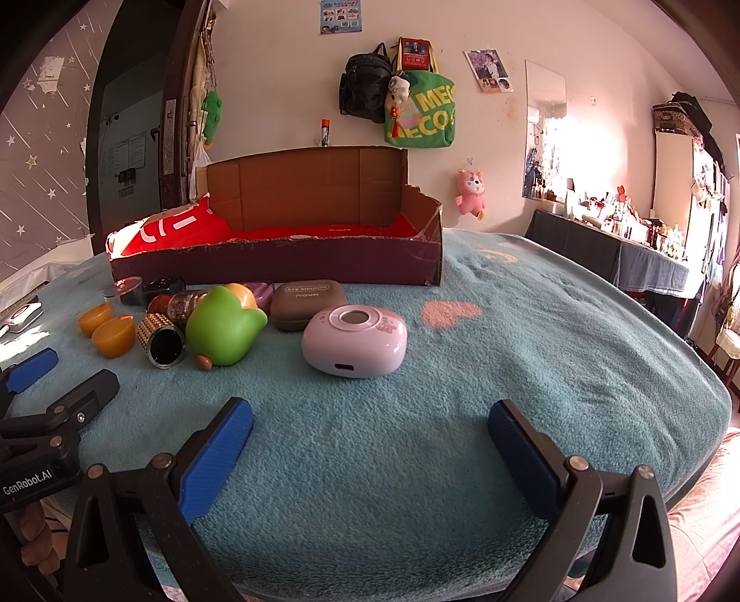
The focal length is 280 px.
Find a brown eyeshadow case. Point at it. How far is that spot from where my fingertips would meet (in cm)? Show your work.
Where the fingertips would meet: pixel (373, 399), depth: about 12.9 cm
Brown eyeshadow case: pixel (296, 302), depth: about 16.7 cm
Ahead = object depth - fingertip depth = 16.7 - 12.9 = 3.8 cm
Right of the fingertips: about -4.6 cm
Down from the fingertips: about -4.8 cm
Straight-line distance = sqrt(ahead^2 + right^2 + down^2) = sqrt(3.8^2 + (-4.6)^2 + (-4.8)^2) = 7.7 cm
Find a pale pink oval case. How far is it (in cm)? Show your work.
Position in the image: (355, 341)
Edges: (302, 341), (406, 341)
Size in the image = 406 - 302 = 104 px
Physical size: about 4.9 cm
Depth = focal length * physical size / size in the image = 280 * 4.9 / 104 = 13.2 cm
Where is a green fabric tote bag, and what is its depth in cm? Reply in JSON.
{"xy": [425, 122], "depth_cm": 97.8}
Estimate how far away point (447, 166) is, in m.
1.202
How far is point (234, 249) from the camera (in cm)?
20.9
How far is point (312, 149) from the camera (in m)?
0.388
